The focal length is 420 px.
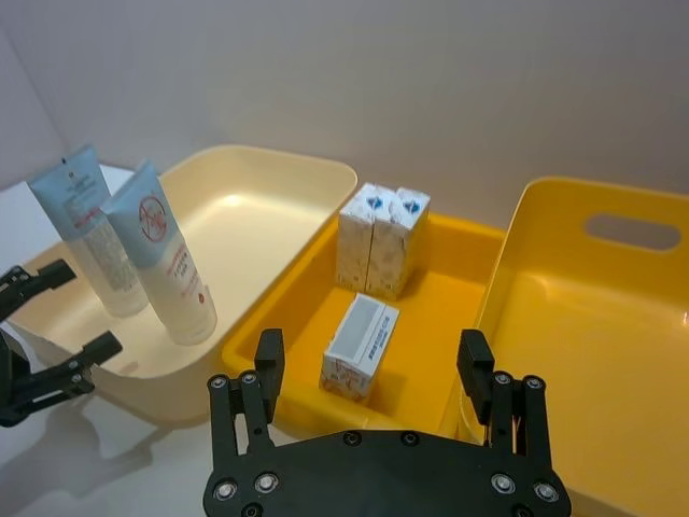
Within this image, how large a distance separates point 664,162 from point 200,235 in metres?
0.52

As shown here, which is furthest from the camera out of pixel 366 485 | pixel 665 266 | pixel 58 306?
pixel 58 306

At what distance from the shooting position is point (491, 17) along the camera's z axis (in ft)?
1.23

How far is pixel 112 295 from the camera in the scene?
0.43m

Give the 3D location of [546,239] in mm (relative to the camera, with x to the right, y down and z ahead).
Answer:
(206, -19, 434)

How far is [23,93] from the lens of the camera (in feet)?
2.32

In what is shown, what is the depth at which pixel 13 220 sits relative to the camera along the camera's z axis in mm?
632

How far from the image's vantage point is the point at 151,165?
357 mm

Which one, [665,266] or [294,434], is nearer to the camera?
[294,434]

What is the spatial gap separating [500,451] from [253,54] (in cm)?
50.6

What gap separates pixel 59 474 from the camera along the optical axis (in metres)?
0.33

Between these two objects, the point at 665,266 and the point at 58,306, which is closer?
the point at 665,266

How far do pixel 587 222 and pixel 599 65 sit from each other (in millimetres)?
147

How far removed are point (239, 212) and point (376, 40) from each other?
296 millimetres

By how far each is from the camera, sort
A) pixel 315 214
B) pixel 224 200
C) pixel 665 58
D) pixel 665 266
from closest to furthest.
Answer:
pixel 665 58, pixel 665 266, pixel 315 214, pixel 224 200

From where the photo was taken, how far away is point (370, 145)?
50.5 cm

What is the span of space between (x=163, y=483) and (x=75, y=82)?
2.077ft

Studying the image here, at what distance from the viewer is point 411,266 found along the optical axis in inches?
17.94

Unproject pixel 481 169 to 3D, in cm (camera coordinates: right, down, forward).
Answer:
(14.9, -9.8, 46.4)

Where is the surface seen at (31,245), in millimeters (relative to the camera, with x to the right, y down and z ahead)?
(-435, -19, 579)

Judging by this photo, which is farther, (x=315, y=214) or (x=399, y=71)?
(x=315, y=214)

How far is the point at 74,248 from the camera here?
0.39 metres

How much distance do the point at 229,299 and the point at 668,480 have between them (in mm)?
413
